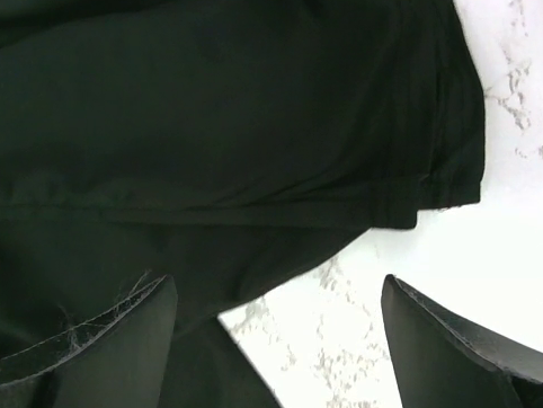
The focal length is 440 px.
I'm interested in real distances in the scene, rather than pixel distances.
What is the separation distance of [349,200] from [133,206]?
97 millimetres

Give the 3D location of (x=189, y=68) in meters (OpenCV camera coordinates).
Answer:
(-0.035, -0.058, 0.192)

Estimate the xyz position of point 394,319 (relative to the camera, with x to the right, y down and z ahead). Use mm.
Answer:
(38, 35, 132)

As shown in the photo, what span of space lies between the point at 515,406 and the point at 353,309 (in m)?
0.14

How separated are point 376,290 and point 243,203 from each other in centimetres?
7.4

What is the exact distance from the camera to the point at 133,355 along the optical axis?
0.350 ft

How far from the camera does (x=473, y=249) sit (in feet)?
0.62

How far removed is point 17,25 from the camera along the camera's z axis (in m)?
0.20

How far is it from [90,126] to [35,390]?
0.16 metres

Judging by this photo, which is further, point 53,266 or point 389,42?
point 53,266

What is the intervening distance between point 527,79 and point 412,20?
5.1cm

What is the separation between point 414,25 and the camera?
0.17m

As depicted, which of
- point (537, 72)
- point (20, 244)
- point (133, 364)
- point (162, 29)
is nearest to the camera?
point (133, 364)

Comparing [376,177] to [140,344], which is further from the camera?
[376,177]

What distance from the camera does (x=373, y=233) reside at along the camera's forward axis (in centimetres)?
19.7

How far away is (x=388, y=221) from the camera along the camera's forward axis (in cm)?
18.7

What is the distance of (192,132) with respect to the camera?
19.8cm

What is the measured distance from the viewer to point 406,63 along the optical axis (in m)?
0.18

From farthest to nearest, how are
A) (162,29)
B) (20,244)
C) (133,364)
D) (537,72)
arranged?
(20,244), (162,29), (537,72), (133,364)

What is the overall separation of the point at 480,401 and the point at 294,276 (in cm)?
13.7

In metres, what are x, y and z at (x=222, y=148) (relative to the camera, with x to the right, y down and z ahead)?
(-0.022, -0.025, 0.199)

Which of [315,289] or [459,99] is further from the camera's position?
[315,289]

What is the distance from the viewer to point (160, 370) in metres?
0.13
